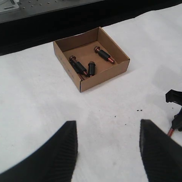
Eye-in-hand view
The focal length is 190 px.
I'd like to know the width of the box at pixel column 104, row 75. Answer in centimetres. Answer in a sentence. The breadth of the box at pixel column 104, row 75 is about 15.6 centimeters.
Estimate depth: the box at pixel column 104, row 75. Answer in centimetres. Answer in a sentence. The box at pixel column 104, row 75 has a depth from the camera of 46.8 centimeters.
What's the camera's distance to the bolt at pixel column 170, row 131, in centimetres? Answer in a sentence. The distance from the camera to the bolt at pixel column 170, row 131 is 43.1 centimeters.
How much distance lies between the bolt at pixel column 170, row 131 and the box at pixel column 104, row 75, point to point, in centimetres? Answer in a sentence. Between the bolt at pixel column 170, row 131 and the box at pixel column 104, row 75, the distance is 20.3 centimeters.
